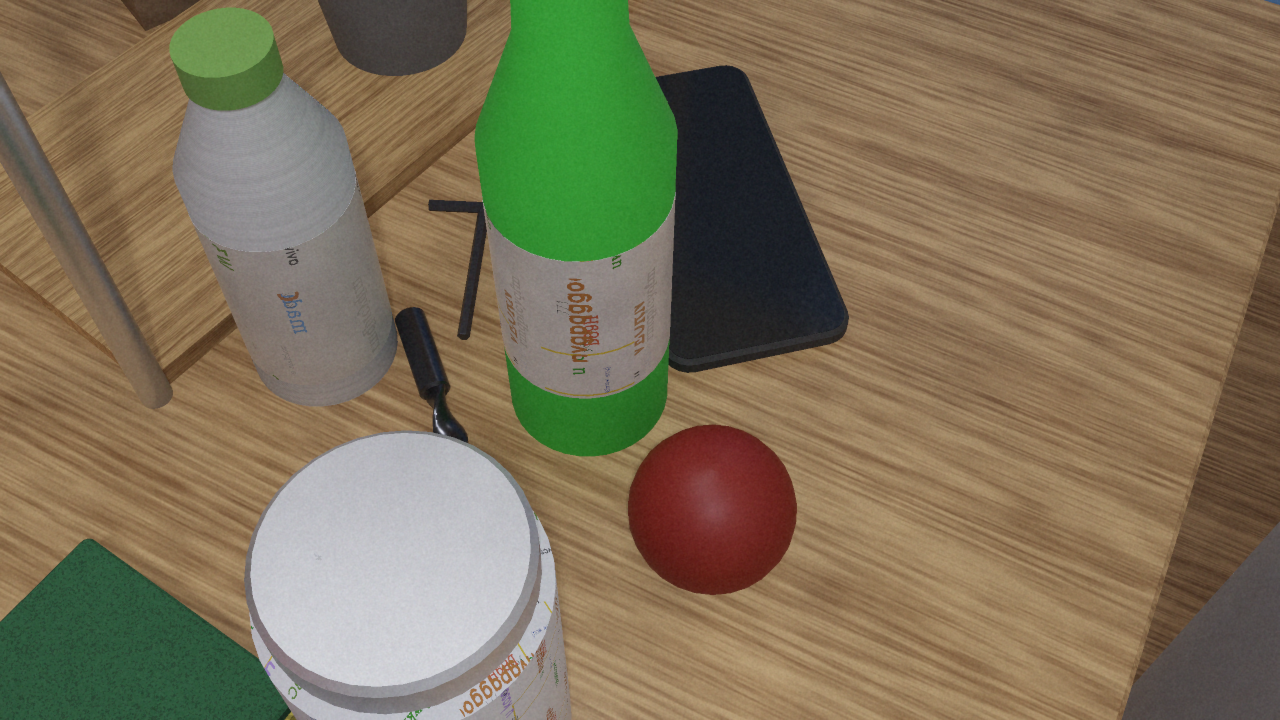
Prompt: As seen in the photo, which lies farther from the camera: the ball at pixel (712, 509) or the hex key at pixel (474, 257)?
Response: the hex key

Prompt: In this picture, how far from the camera is point (296, 398)? Report lengths in cm. A rough figure will do. Say it as you would aloud.
Response: forty-nine centimetres

Prompt: How far is point (275, 24) from where the picture was taken? Report lengths in cm. A rough figure will do. Say it as you would aloud.
Response: sixty centimetres

